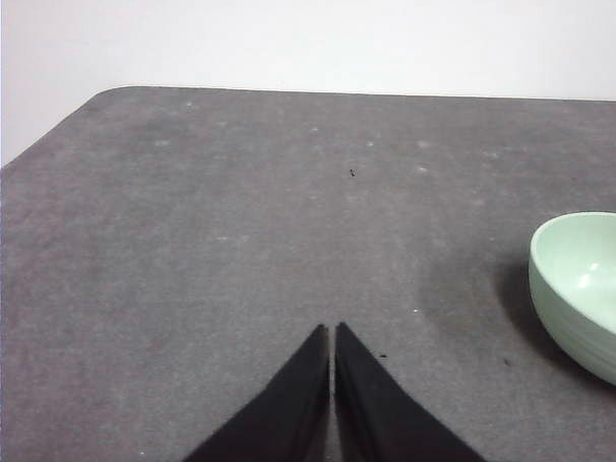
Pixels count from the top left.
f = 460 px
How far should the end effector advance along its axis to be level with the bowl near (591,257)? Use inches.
Roughly 7.3 inches.
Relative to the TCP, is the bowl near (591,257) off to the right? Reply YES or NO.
YES.
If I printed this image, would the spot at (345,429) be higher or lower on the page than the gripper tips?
Lower.
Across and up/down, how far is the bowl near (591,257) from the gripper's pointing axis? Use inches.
6.9 inches to the right and 2.4 inches down.
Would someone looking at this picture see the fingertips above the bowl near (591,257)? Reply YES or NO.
NO.
